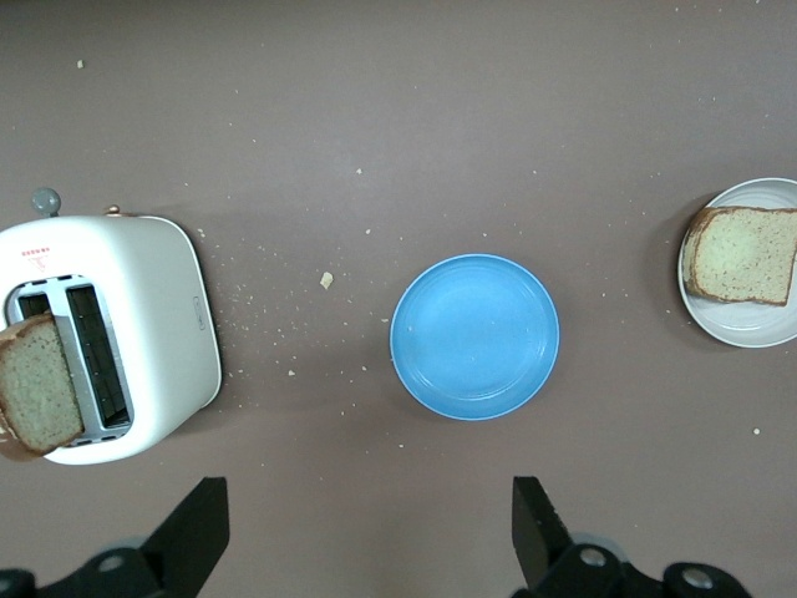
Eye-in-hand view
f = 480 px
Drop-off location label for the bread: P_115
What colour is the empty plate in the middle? Blue
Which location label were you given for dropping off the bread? The drop-off label for the bread is P_115.
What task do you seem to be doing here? Toasting bread
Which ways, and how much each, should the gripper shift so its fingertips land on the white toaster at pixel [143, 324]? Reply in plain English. To get to the white toaster at pixel [143, 324]: 219 mm to the left, 21 mm up and 263 mm forward.
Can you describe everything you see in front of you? A white toaster with bread in one of its slots sits at the left of a grey-brown surface. An empty blue plate is in the middle, and a white plate holding bread is at the right. Crumbs are scattered across the surface, and two black gripper parts show at the bottom edge.
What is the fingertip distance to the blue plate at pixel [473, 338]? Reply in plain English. roughly 429 mm
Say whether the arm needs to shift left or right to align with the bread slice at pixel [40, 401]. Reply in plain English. Easy: left.
